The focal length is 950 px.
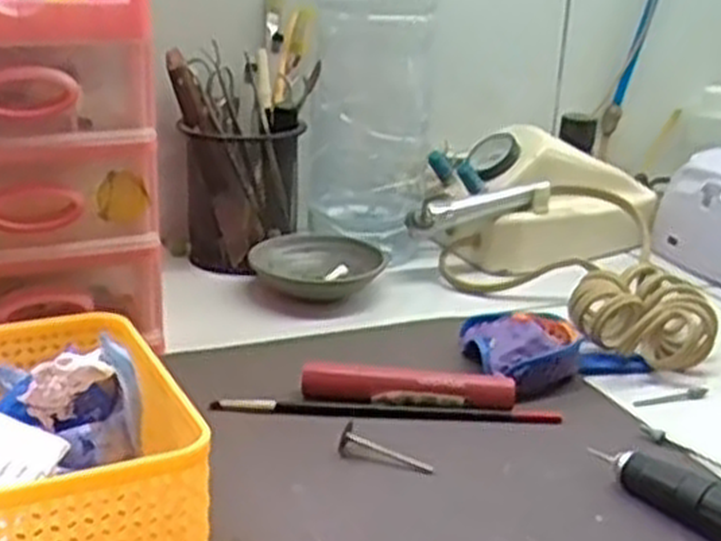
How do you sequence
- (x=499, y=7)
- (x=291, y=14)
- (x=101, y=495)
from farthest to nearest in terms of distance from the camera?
(x=499, y=7) > (x=291, y=14) > (x=101, y=495)

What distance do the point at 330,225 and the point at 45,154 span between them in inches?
9.74

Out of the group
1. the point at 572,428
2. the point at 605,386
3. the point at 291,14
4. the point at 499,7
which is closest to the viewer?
the point at 572,428

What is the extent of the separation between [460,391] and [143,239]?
18.6cm

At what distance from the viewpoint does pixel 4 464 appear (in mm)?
336

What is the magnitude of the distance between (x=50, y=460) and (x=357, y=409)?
17.8 cm

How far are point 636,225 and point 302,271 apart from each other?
0.229 metres

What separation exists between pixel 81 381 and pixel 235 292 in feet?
0.915

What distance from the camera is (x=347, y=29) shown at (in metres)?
0.638

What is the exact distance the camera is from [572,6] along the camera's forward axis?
0.770 m

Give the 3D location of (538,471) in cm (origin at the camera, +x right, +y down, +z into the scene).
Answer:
(7.9, 9.0, 42.7)

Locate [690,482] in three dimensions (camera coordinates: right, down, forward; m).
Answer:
(0.134, 0.086, 0.391)

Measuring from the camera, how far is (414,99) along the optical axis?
2.145 feet

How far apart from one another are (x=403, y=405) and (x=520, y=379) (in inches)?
2.54

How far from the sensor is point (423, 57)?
638 millimetres

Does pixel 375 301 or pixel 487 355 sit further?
pixel 375 301

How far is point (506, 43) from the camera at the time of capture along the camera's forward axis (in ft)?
2.555

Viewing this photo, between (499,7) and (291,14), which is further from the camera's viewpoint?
(499,7)

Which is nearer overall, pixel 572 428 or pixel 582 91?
pixel 572 428

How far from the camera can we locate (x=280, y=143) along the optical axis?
2.129 ft

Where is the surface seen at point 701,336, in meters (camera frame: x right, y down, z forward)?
(0.189, 0.037, 0.538)

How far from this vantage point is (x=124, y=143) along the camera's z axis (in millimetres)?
489

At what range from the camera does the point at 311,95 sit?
662 mm
